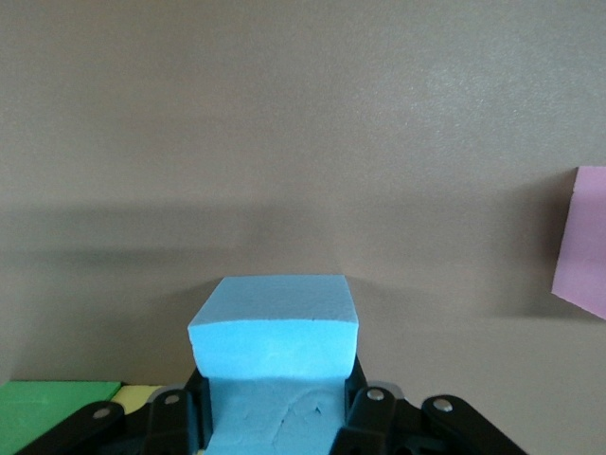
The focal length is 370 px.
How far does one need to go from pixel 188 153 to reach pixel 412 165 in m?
0.104

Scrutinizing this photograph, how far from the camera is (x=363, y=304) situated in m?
0.182

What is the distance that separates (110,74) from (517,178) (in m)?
0.194

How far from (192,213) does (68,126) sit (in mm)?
70

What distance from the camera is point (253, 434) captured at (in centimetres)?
12.7

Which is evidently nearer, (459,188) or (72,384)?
(459,188)

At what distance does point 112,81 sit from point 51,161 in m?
0.049

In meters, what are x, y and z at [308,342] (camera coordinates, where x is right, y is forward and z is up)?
(0.001, 0.120, -0.037)

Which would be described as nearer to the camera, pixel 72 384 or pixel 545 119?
pixel 545 119

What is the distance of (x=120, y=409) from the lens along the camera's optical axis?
108 millimetres

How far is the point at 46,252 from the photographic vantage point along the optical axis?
0.593ft

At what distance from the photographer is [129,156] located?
17.2 centimetres

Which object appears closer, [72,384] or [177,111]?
[177,111]

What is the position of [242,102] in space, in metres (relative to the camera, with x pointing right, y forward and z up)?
(-0.028, 0.166, 0.057)

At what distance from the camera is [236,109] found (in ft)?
0.548

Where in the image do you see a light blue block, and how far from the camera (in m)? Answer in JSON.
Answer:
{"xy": [275, 351], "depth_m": 0.121}

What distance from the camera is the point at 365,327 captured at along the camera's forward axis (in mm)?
184

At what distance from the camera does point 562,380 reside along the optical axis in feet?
0.620
